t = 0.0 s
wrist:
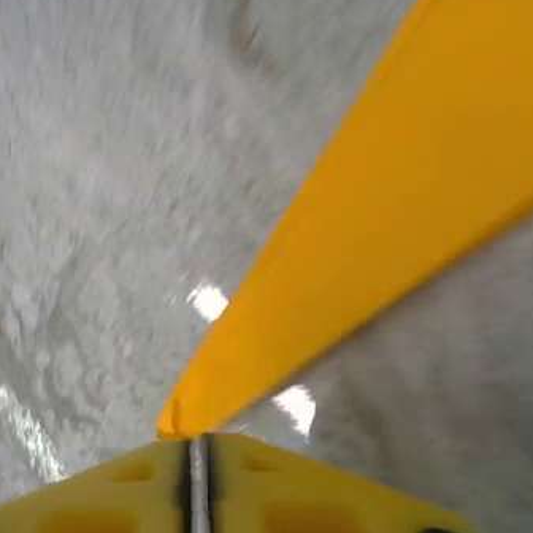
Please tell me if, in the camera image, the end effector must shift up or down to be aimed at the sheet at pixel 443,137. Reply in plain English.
Looks like up.
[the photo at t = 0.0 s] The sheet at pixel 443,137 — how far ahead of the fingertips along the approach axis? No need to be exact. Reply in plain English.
The sheet at pixel 443,137 is 2 cm ahead.
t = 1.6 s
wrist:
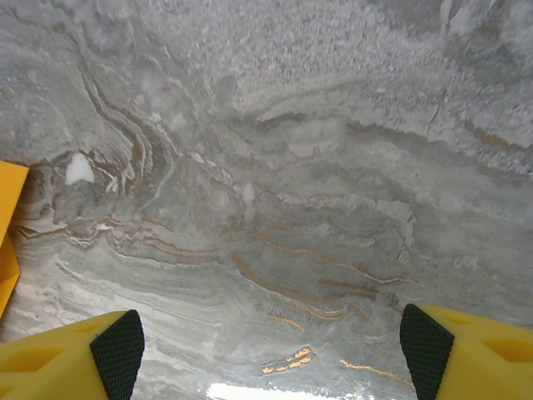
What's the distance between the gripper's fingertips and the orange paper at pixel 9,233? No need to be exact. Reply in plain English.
The fingertips are 19 cm from the orange paper at pixel 9,233.
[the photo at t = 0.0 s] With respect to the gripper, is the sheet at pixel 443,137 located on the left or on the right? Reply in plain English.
For the sheet at pixel 443,137, it's right.
